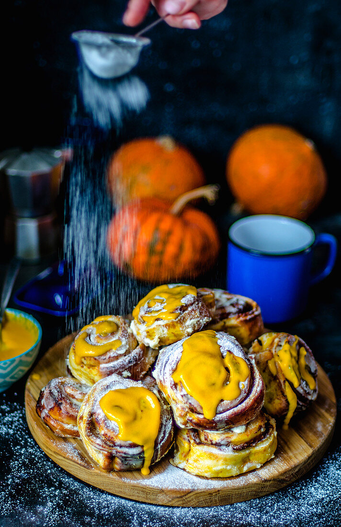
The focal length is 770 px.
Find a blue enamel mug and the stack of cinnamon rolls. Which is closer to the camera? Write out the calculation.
Blue enamel mug: at (275, 263), depth ≈ 76.4 cm
Stack of cinnamon rolls: at (182, 385), depth ≈ 58.8 cm
Compare the depths: 58.8 < 76.4
Answer: stack of cinnamon rolls
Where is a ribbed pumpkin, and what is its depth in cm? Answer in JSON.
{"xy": [164, 237], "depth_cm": 85.6}
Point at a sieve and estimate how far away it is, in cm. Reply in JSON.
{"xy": [111, 51], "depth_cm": 82.1}
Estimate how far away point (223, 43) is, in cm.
101.4
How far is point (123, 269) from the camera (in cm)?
87.7
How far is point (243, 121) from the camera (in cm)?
107.9
